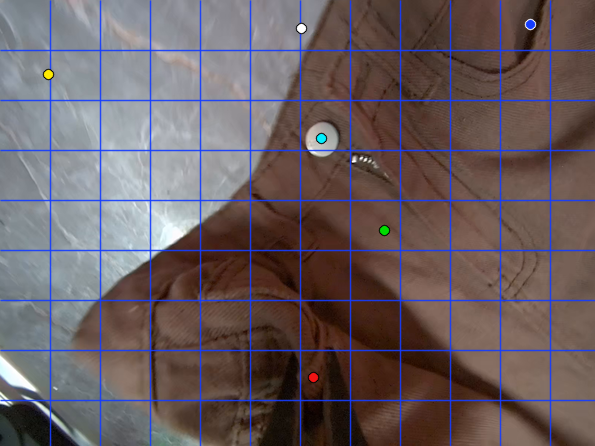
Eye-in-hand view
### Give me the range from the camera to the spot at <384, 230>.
5.4 inches

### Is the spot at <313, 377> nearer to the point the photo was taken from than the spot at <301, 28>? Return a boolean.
true

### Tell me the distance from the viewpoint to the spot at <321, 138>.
5.2 inches

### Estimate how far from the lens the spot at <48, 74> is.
5.5 inches

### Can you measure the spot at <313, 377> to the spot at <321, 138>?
4.1 inches

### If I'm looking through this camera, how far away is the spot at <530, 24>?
4.8 inches

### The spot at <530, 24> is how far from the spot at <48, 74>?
9.9 inches

